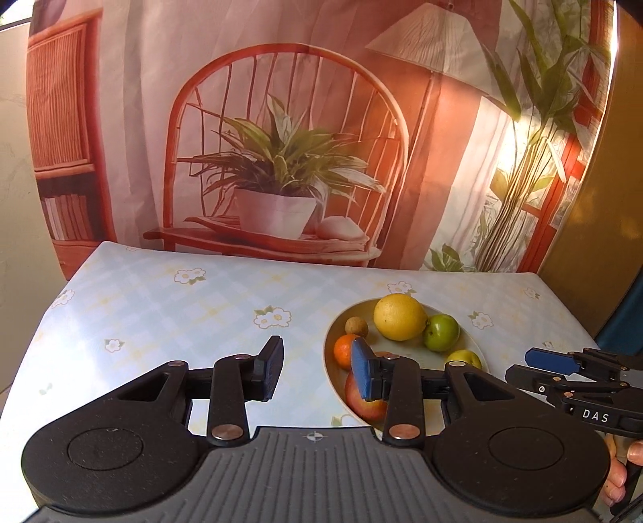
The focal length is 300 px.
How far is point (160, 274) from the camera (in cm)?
38.0
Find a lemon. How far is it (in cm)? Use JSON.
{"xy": [400, 318], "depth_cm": 31.8}
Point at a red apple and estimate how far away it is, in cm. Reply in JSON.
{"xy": [371, 411], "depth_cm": 23.0}
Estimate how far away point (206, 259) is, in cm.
43.2
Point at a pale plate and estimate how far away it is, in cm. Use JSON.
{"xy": [414, 349], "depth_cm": 33.6}
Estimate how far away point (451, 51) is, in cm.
35.0
